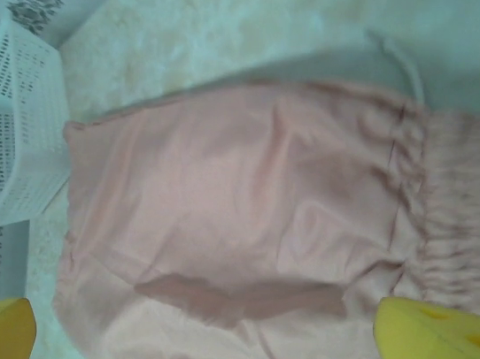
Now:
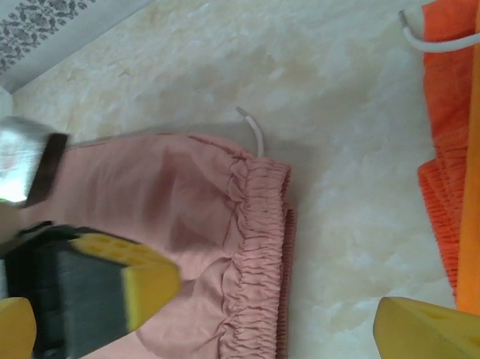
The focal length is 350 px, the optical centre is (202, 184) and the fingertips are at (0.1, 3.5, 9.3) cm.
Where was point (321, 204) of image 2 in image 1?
out of view
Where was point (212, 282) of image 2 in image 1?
[376, 298]
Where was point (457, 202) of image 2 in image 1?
out of view
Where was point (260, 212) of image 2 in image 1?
[454, 198]
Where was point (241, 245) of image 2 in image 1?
[421, 248]
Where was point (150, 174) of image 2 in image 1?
[255, 145]
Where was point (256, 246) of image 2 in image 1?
[449, 250]
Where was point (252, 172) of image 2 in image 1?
[432, 136]
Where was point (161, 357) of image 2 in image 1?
out of view
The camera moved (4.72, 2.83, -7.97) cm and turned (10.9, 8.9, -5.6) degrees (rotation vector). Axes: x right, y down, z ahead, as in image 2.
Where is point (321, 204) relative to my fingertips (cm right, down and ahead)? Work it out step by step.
In image 1: out of view, so can't triangulate
Depth ≈ 26.9 cm
Right of the camera = (x - centre x) · depth / focal length = (321 - 202) · 26.9 / 350 = 9.1 cm
Down from the camera = (y - centre y) · depth / focal length = (204 - 184) · 26.9 / 350 = 1.5 cm
Offset = (right, down, depth) - fingertips = (9.1, 1.5, 26.9) - (0.1, 3.5, 9.3) = (9.0, -2.0, 17.6) cm
Between the fingers? no
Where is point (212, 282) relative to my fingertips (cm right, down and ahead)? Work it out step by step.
In image 1: (376, 298)
Lens distortion: small
Corrected for the turn = (376, 298) rotated by (-10.9, -8.9, 5.6) degrees = (309, 382)
Shift in y = 382 - 282 = 100 px
Pixels from centre = 382 - 184 = 198 px
Depth = (focal length · move down - pixels from centre · move ahead) / shift = (350 · 2.83 - 198 · (-7.97)) / 100 = (990.5 - (-1578.06)) / 100 = 2568.56 / 100 = 25.7 cm
Right of the camera = (x - centre x) · depth / focal length = (212 - 202) · 25.7 / 350 = 0.7 cm
Down from the camera = (y - centre y) · depth / focal length = (282 - 184) · 25.7 / 350 = 7.2 cm
Offset = (right, down, depth) - fingertips = (0.7, 7.2, 25.7) - (0.1, 3.5, 9.3) = (0.6, 3.7, 16.4) cm
Between the fingers? no
